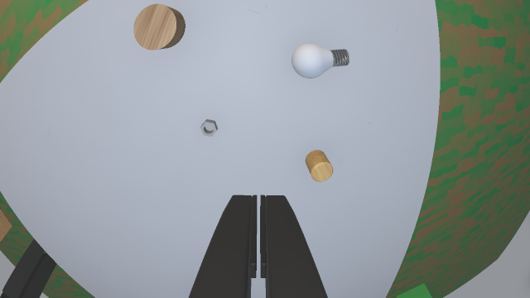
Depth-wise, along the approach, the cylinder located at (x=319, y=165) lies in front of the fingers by 10 cm.
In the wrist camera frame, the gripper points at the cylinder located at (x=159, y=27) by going up.
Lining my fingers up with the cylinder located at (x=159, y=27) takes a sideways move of 7 cm to the left.
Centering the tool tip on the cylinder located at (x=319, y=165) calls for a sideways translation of 5 cm to the right.
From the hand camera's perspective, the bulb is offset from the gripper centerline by 4 cm up.
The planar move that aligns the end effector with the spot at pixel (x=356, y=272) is 17 cm to the right and 30 cm down.
